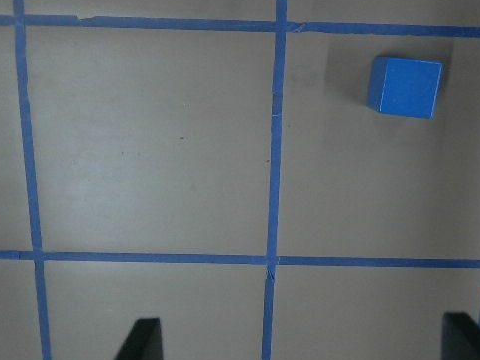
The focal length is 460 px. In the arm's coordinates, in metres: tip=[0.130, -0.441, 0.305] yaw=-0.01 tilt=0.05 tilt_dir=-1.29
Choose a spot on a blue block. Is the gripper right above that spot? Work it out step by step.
Blue block: at (405, 84)
Going straight down, the gripper lands at: (272, 167)
Offset right in the image ≈ 0.116 m
Offset up in the image ≈ 0.079 m
Image right, in the arm's axes = (cos(yaw), sin(yaw)) = (cos(-0.01), sin(-0.01)) = (1.000, -0.010)
Image up, in the arm's axes = (-sin(yaw), cos(yaw)) = (0.010, 1.000)
Move = offset right × image right + offset up × image up = 0.116 × (1.000, -0.010) + 0.079 × (0.010, 1.000) = (0.117, 0.078) m
Goal = tip + move = (0.130, -0.441) + (0.117, 0.078) = (0.247, -0.363) m
Length of the move = √(0.117² + 0.078²) = 0.141 m
Lined up (within 0.02 m)? 0.141 ≥ 0.02, so no
